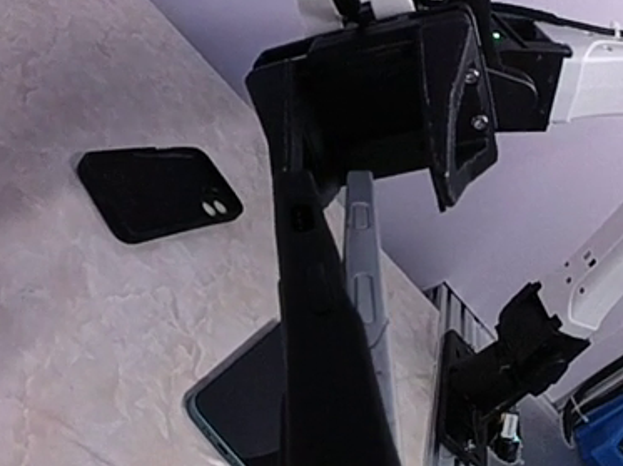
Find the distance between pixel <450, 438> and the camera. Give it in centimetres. 52.4 centimetres
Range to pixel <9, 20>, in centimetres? 42.9 centimetres
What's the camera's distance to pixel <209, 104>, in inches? 24.3 inches
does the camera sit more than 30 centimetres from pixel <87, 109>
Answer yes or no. Yes
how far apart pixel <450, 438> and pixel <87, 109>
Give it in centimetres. 43.3 centimetres
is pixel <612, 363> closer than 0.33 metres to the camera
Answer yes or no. No
